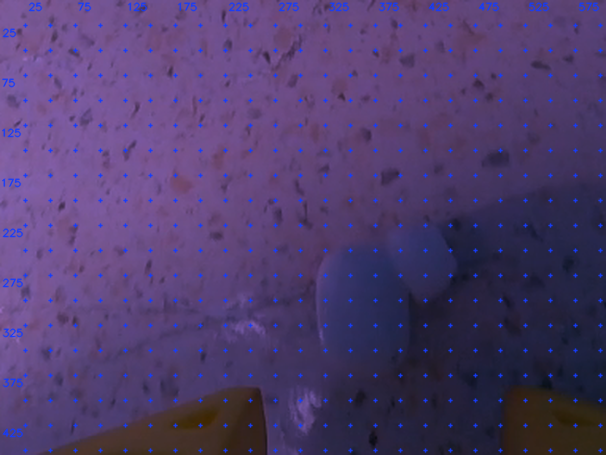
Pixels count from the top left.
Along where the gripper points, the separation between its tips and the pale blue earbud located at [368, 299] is 0.4 inches.
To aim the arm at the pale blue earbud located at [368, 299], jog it 0.1 inches left and 0.6 inches up.
